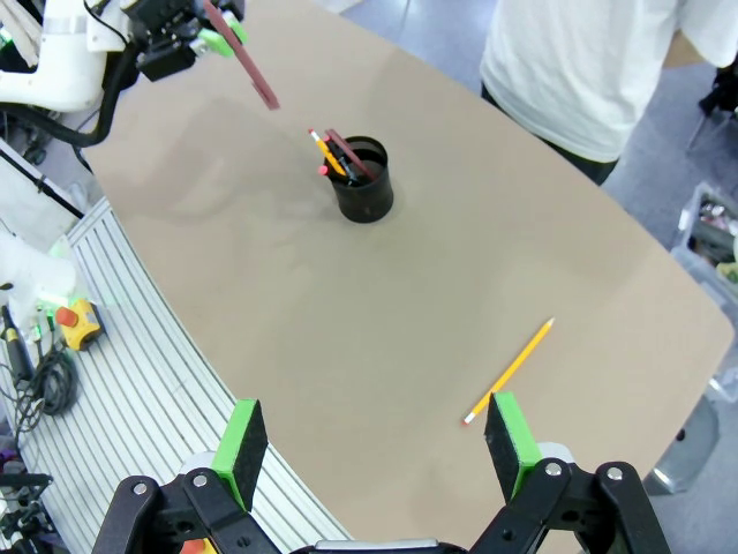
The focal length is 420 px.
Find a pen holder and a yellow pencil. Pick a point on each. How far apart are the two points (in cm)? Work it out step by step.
Pen holder: at (364, 201), depth: about 53.8 cm
Yellow pencil: at (544, 329), depth: about 51.5 cm
Offset in the image plane: about 28.9 cm
Depth offset = 53.8 - 51.5 = 2.3 cm
Total distance = sqrt(offset in the image plane^2 + depth offset^2) = sqrt(28.9^2 + 2.3^2) = 29.0 cm
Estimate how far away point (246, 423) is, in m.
0.13
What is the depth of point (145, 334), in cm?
73.4
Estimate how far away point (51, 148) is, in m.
2.04
